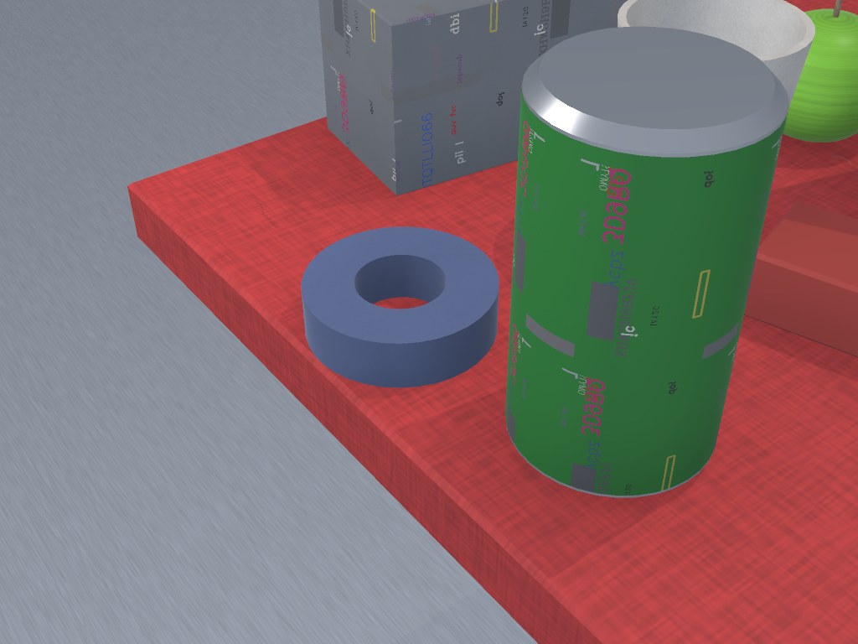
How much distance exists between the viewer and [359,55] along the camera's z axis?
44.7 centimetres

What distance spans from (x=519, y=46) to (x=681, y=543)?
0.739 feet

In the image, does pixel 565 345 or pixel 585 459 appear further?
pixel 585 459

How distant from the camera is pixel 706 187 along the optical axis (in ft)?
0.839

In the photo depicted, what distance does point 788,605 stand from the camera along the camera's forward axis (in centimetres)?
29.4

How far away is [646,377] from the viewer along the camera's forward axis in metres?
0.291

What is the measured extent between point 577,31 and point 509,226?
3.56 inches

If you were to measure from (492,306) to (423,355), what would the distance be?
3.1 centimetres

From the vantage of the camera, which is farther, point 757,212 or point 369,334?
point 369,334

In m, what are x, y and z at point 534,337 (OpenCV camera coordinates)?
(0.029, 0.004, 0.302)

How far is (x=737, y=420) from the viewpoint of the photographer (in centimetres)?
35.1

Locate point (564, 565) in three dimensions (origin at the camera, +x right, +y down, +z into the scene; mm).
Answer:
(38, 68, 305)

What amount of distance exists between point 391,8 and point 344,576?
3.346 feet

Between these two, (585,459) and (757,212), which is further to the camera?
(585,459)

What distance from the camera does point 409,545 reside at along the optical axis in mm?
1380

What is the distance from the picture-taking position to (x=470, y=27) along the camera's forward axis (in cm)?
43.0

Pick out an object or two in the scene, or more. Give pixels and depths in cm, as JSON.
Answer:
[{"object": "can", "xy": [634, 251], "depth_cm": 26.7}]

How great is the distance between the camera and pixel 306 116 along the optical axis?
2289 mm
